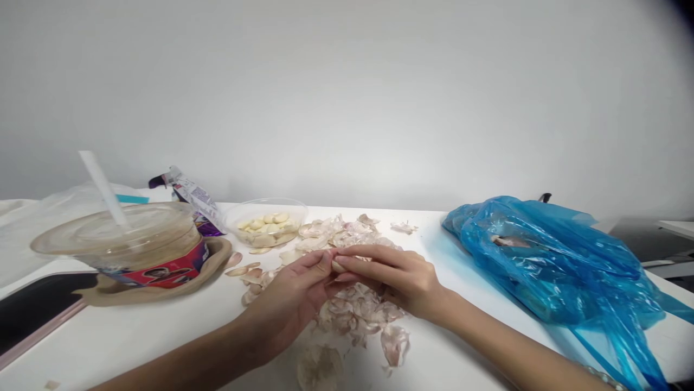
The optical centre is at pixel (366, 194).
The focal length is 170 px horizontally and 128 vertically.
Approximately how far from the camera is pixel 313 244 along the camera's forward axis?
0.30m

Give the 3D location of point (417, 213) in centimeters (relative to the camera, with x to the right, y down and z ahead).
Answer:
(14.9, 7.2, 49.7)

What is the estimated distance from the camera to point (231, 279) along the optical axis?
238mm

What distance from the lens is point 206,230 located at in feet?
1.02

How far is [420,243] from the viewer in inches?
14.36

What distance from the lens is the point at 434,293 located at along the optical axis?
148 millimetres

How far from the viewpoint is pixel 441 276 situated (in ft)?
0.97

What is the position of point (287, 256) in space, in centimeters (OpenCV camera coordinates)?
(-13.0, 13.7, 28.7)

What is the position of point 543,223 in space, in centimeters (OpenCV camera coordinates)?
(31.8, 6.9, 30.6)

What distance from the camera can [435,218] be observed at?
48.2 cm

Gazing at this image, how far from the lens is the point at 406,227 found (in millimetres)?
408

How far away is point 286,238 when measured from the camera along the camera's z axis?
30.7 centimetres
